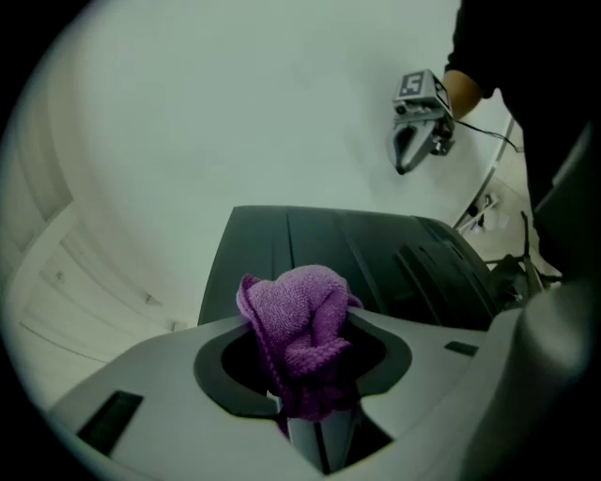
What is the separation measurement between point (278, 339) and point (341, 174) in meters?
0.567

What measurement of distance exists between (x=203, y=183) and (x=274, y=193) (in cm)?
26.7

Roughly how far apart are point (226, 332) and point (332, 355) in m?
0.064

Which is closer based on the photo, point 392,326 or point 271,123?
point 392,326

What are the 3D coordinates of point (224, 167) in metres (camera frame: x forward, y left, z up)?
(0.420, 0.258, 0.247)

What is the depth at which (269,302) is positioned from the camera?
8.6cm

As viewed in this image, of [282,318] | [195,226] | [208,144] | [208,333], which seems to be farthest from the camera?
[195,226]

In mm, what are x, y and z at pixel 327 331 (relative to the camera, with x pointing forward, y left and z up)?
(82, -17, -59)

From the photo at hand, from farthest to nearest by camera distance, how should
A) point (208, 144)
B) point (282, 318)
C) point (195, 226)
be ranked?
point (195, 226) → point (208, 144) → point (282, 318)

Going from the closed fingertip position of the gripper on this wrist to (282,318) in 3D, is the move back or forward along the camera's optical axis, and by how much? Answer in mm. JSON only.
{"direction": "back", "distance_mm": 27}

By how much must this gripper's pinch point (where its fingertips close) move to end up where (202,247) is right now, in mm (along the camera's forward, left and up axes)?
(478, 468, 18)

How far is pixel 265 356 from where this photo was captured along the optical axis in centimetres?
7.6

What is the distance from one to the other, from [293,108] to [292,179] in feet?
0.799

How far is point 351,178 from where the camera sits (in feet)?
1.731

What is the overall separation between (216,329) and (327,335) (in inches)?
2.65

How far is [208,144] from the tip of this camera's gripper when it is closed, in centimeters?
53.2

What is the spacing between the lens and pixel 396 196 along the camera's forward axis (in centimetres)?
60.0

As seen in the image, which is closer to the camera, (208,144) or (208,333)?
(208,333)

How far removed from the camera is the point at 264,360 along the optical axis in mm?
77

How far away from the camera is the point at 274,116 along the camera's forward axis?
357mm

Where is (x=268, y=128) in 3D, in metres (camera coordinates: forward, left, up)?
(0.375, 0.103, 0.355)

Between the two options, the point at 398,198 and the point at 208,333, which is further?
the point at 398,198

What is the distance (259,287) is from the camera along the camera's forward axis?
9.3cm

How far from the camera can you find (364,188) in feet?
1.839

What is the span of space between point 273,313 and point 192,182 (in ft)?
1.838

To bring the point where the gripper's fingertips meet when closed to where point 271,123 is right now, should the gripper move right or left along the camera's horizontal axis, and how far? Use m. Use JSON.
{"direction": "left", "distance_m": 0.098}

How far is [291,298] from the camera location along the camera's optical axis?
88 mm
